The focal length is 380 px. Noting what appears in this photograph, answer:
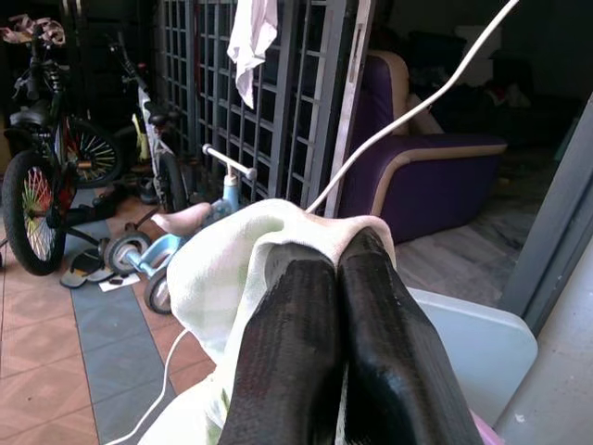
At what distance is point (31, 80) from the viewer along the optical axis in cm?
142.2

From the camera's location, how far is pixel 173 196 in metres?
1.48

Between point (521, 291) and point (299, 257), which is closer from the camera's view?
point (299, 257)

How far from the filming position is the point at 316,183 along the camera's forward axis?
1316 millimetres

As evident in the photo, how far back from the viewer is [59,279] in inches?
52.04

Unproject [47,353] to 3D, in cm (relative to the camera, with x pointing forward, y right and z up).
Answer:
(105.8, -70.7, -38.2)

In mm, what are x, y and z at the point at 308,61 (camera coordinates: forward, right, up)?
(1213, 35, 509)

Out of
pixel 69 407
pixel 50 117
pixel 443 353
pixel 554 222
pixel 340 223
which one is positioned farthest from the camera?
pixel 50 117

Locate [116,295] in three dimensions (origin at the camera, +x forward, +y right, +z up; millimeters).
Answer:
(1283, -621, -262)

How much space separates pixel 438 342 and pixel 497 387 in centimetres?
46.7

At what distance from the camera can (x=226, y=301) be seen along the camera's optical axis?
0.374 ft

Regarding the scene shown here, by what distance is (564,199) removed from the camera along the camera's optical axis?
0.62 metres

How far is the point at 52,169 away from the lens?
1381 millimetres

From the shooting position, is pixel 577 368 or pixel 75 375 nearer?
pixel 577 368

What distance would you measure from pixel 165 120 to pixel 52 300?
31.15 inches

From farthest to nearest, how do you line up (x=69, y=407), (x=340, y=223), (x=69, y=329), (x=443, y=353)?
(x=69, y=329)
(x=69, y=407)
(x=340, y=223)
(x=443, y=353)

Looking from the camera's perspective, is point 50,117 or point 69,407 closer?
point 69,407

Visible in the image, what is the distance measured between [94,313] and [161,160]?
69.6 cm

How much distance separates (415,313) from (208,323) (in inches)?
2.99

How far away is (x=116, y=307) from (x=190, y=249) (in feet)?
4.21

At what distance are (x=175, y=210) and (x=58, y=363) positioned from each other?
64.9 cm

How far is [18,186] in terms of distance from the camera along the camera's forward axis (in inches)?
45.37

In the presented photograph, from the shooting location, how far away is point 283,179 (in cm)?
139.0
